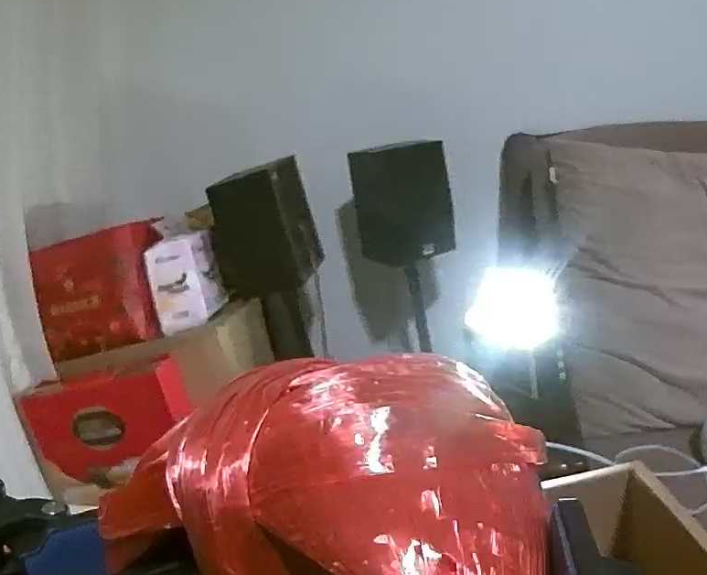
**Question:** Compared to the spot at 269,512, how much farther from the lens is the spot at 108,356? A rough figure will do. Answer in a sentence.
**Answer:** My estimate is 85 centimeters.

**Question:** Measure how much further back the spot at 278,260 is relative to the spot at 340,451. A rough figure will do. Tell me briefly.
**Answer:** by 90 centimeters

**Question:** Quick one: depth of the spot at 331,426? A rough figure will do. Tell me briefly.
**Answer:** Close to 10 centimeters.

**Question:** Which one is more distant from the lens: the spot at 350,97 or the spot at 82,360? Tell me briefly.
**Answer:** Probably the spot at 350,97.

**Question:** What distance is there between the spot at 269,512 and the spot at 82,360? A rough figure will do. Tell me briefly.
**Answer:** Estimated: 99 centimeters.

